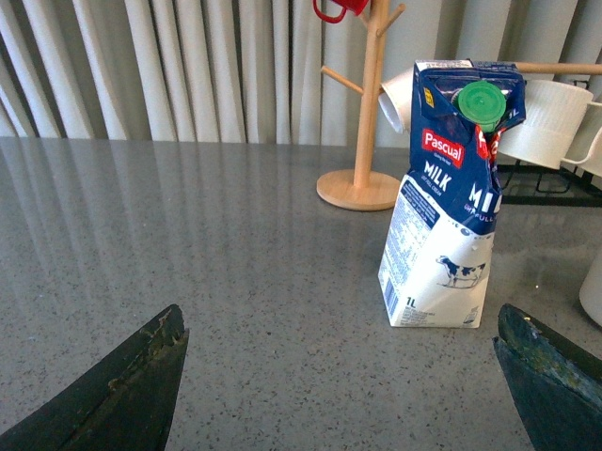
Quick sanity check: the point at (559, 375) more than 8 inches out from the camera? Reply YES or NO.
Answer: NO
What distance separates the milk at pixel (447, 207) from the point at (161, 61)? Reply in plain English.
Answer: The 3D distance between the milk at pixel (447, 207) and the point at (161, 61) comes to 24.7 inches.
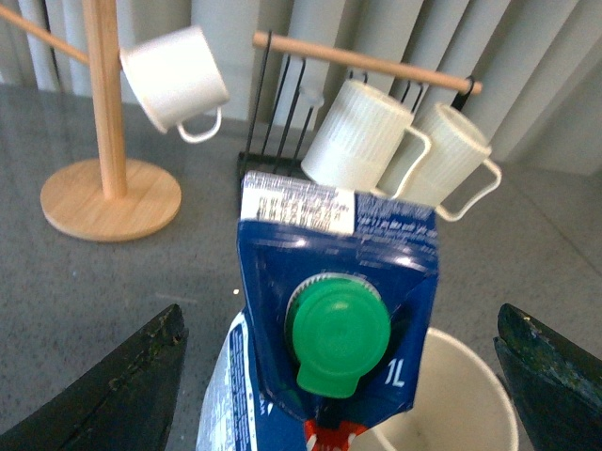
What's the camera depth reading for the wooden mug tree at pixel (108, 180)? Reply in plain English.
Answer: The z-distance from the camera to the wooden mug tree at pixel (108, 180) is 13.9 inches.
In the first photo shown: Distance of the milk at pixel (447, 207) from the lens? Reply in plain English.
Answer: The estimated depth of the milk at pixel (447, 207) from the camera is 10.0 inches.
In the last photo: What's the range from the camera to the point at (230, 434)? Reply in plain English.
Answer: Looking through the camera, the point at (230, 434) is about 5.8 inches away.
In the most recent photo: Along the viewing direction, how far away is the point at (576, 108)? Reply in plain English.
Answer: From the lens, the point at (576, 108) is about 27.1 inches away.
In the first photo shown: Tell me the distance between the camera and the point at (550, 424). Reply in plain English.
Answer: Seen from the camera, the point at (550, 424) lies at a depth of 3.1 inches.
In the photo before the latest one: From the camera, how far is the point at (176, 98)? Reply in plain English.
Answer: The photo places the point at (176, 98) at a depth of 27.6 inches.
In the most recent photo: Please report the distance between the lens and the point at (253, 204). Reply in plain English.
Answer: The z-distance from the camera to the point at (253, 204) is 4.3 inches.
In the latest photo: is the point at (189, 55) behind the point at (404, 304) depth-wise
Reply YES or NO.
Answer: YES
